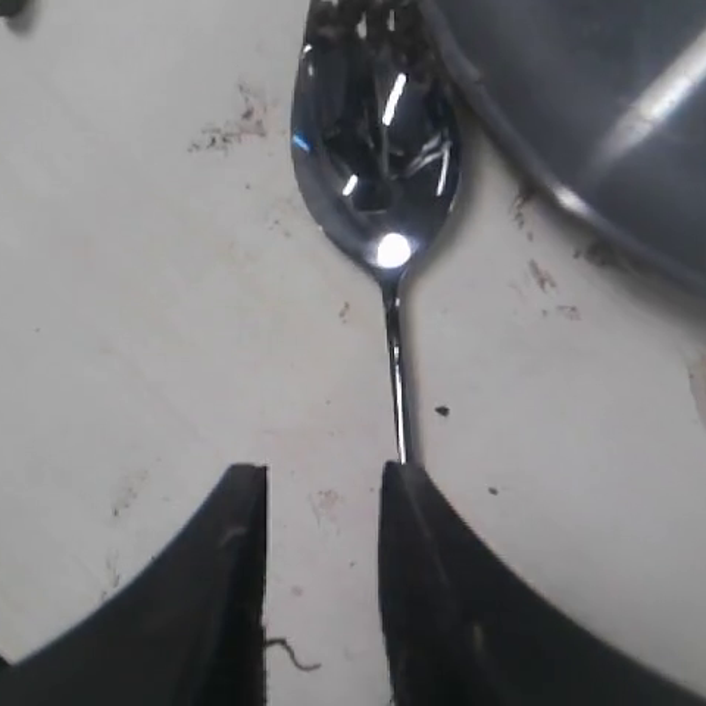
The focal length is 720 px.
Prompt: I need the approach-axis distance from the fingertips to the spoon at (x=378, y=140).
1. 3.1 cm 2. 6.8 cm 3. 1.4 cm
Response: 2

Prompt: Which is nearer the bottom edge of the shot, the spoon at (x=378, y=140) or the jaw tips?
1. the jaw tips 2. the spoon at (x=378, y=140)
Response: 1

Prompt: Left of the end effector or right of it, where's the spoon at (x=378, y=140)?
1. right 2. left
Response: 1

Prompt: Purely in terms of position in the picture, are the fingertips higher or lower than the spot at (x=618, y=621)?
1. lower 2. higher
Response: 2

